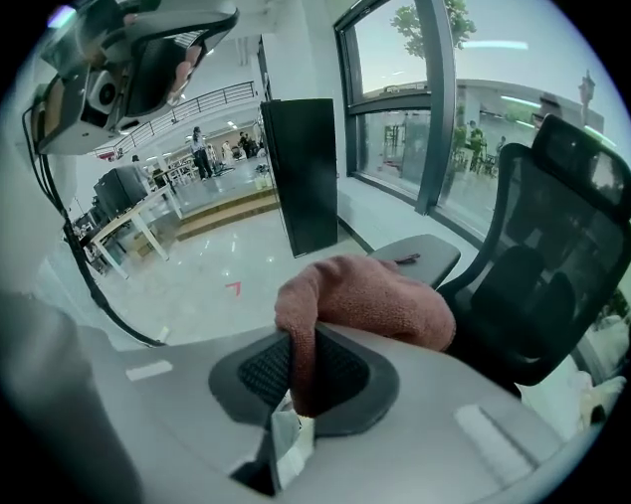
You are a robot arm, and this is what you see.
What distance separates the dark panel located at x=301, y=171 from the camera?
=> 0.817 metres
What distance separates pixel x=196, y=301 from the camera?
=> 1.007 metres
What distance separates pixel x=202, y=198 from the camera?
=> 2.301 metres
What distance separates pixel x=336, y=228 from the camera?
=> 1.213 metres
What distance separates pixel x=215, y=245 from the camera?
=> 1.543 metres
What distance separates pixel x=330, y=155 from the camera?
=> 0.813 metres
